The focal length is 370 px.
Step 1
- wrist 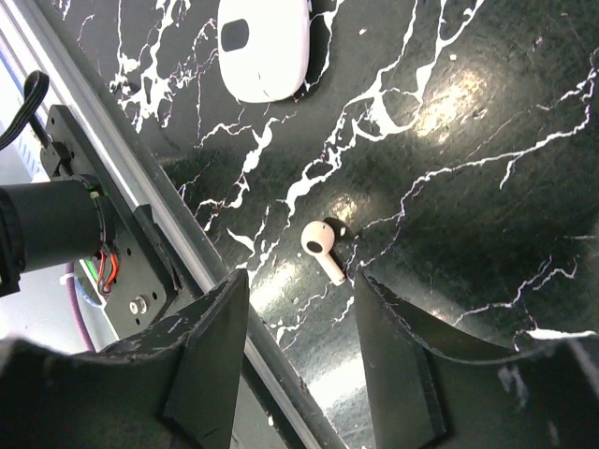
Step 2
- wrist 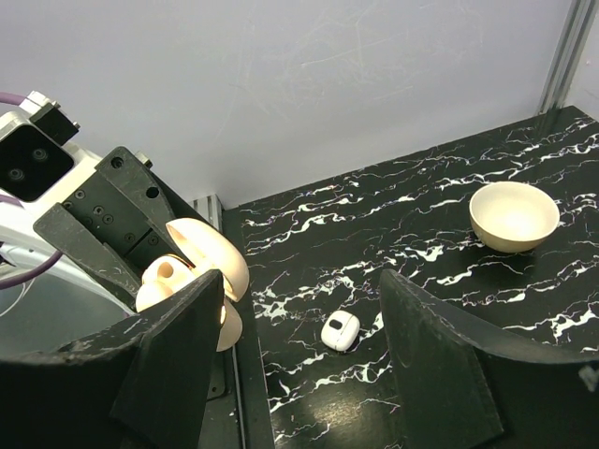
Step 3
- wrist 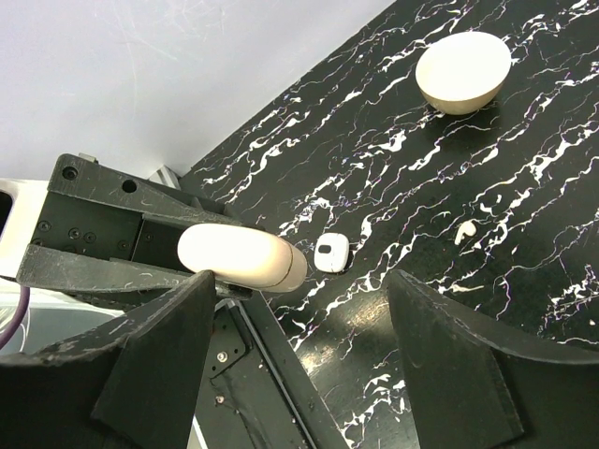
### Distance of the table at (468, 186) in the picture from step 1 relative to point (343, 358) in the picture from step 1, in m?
About 0.104 m.

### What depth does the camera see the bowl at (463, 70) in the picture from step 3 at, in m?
I'd estimate 0.505 m.

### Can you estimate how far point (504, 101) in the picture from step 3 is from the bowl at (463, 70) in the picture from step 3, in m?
Roughly 0.071 m.

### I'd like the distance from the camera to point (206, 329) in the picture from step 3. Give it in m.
Somewhere near 0.136 m.

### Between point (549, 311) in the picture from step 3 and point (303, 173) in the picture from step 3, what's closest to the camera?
Should be point (549, 311) in the picture from step 3.

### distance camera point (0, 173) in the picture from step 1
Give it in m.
It's about 0.411 m away.

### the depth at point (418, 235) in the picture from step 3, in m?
Roughly 0.477 m from the viewpoint.

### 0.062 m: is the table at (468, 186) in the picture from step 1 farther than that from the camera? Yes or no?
yes

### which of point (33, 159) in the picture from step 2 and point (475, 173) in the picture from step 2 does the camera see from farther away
I think point (475, 173) in the picture from step 2.

